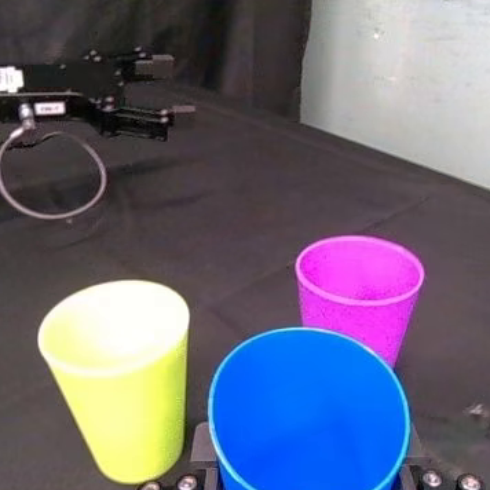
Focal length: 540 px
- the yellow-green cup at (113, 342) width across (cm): 5.3
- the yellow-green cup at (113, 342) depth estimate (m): 0.261
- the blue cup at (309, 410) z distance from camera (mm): 185
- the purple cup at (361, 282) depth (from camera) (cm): 31.2
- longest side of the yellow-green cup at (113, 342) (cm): 9.4
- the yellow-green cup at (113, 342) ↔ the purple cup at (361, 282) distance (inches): 5.5
